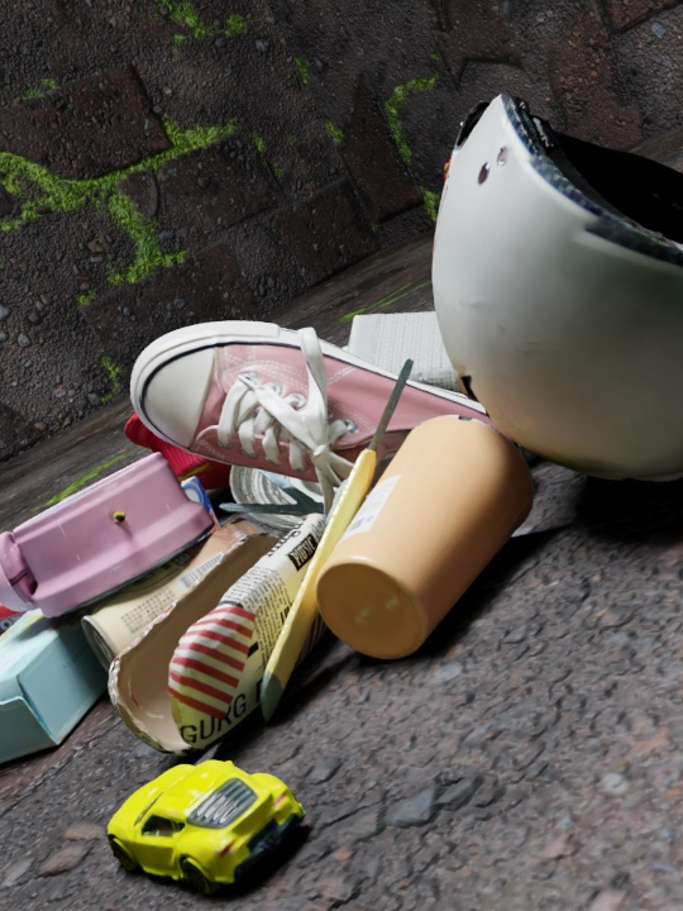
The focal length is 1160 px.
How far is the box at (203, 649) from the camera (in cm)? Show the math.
Edges: (119, 715), (325, 518)
Physical span parallel to the image plane ≈ 14.4 cm
Span in pixels = √((325 − 119)² + (715 − 518)²) = 285 px
Distance from the camera = focal length × physical span / span in pixels = 1160 × 14.4 / 285 = 58.6 cm
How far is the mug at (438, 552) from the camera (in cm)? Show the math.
Edges: (501, 434), (336, 636)
Physical span parallel to the image plane ≈ 13.1 cm
Span in pixels = √((501 − 336)² + (636 − 434)²) = 261 px
Distance from the camera = focal length × physical span / span in pixels = 1160 × 13.1 / 261 = 58.2 cm
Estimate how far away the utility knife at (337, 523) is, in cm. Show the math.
Edges: (410, 360), (264, 720)
Physical span parallel to the image plane ≈ 19.8 cm
Span in pixels = √((410 − 264)² + (720 − 360)²) = 388 px
Distance from the camera = focal length × physical span / span in pixels = 1160 × 19.8 / 388 = 59.2 cm
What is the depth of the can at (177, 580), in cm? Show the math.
Edges: (93, 654), (243, 519)
Physical span parallel to the image plane ≈ 12.0 cm
Span in pixels = √((243 − 93)² + (654 − 519)²) = 202 px
Distance from the camera = focal length × physical span / span in pixels = 1160 × 12.0 / 202 = 68.9 cm
